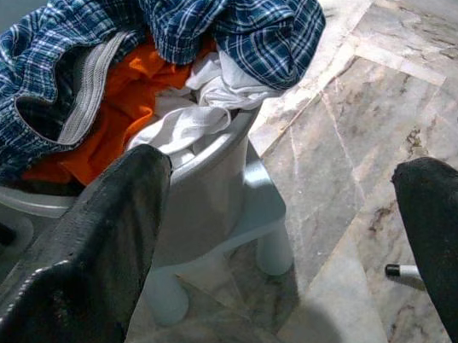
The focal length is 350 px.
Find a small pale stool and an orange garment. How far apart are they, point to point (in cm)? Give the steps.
Small pale stool: pixel (261, 223), depth ≈ 62.3 cm
Orange garment: pixel (143, 72), depth ≈ 32.6 cm
Difference across the image ≈ 23.6 cm
Depth difference = 62.3 - 32.6 = 29.7 cm
Straight-line distance = √(difference across the image² + depth difference²) = √(23.6² + 29.7²) = 37.9 cm
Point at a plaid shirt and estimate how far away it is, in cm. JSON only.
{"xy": [261, 14], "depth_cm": 29.1}
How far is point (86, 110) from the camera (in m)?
0.281
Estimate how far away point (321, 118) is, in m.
1.087
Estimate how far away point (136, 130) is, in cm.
32.4
